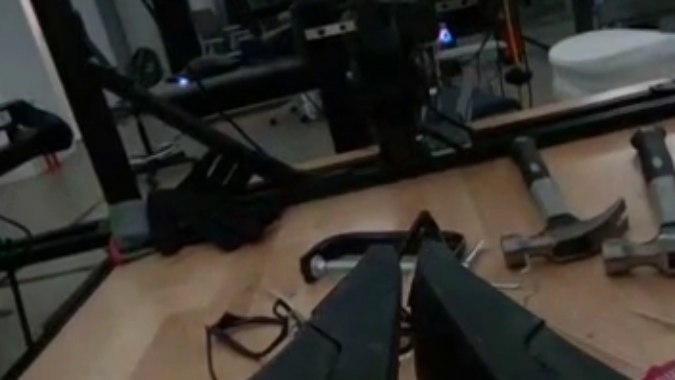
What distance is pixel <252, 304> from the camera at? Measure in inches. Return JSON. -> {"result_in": 22.0}
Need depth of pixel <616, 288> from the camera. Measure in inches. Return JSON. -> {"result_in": 17.2}
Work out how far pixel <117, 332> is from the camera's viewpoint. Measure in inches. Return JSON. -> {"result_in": 22.7}
